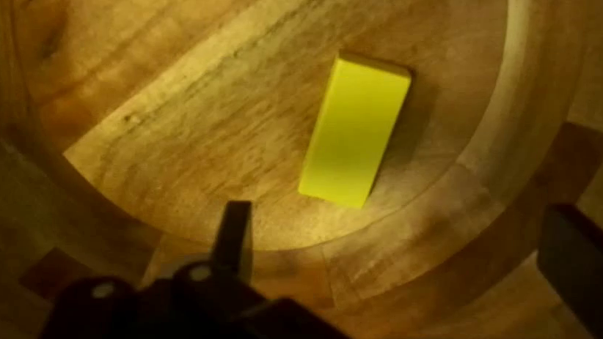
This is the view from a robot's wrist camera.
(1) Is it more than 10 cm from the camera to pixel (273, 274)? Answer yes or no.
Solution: yes
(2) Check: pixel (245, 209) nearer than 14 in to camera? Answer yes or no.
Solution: yes
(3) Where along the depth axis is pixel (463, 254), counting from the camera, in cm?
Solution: 22 cm
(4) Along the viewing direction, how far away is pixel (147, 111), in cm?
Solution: 22 cm
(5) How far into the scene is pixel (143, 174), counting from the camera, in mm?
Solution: 233 mm
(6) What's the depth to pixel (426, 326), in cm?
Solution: 21 cm
